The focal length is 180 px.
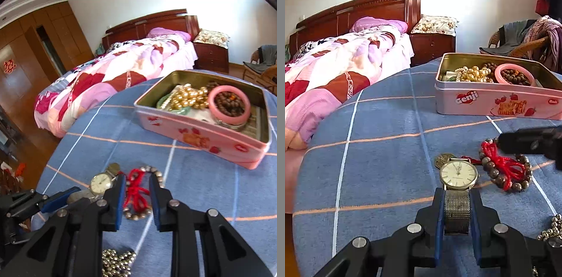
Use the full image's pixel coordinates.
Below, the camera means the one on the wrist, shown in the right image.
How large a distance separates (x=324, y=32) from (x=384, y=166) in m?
2.704

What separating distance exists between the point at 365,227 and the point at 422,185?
0.065m

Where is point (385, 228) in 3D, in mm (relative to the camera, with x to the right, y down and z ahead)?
(-32, 69, 127)

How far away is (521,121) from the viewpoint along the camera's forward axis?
22.0 centimetres

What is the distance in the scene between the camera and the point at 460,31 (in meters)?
2.159

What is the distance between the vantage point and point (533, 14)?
1827 mm

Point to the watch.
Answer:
(458, 175)

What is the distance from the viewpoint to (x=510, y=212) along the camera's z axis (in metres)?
0.127

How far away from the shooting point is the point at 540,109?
21.3 centimetres

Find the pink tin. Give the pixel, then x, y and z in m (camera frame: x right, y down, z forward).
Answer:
[500,104], at (0.101, -0.046, 0.222)

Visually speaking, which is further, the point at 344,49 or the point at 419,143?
the point at 344,49

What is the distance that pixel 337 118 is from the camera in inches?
9.74

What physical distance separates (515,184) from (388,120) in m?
0.174

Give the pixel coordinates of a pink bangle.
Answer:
(515,73)

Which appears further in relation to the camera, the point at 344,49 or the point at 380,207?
the point at 344,49

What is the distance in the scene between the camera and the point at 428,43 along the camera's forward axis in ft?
6.387

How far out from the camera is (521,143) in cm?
11.3

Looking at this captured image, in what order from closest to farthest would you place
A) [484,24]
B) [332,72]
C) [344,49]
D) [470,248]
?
[470,248]
[332,72]
[344,49]
[484,24]

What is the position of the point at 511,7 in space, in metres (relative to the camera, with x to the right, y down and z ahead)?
(1.134, -1.890, 1.828)

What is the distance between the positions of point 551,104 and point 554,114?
0.020 meters

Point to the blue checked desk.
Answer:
(383, 167)
